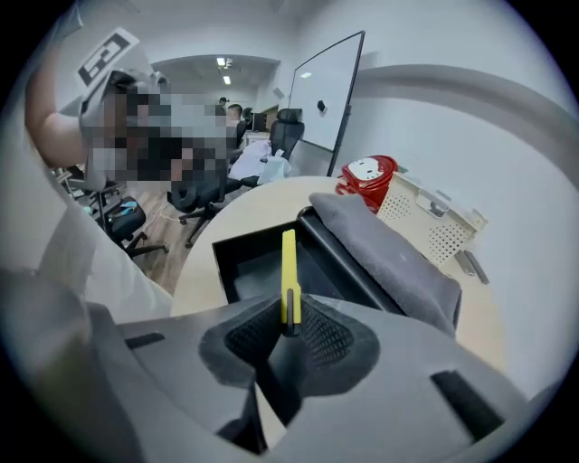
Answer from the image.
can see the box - yes
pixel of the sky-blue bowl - not in view
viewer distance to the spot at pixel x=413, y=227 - 26.8 cm
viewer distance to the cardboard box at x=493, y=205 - no cardboard box in this image
